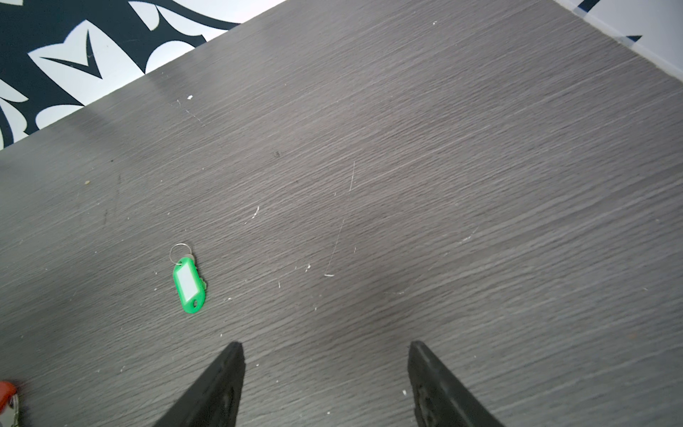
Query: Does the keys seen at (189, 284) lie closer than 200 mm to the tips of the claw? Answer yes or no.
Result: yes
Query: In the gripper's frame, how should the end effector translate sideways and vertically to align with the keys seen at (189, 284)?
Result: 115 mm left and 53 mm down
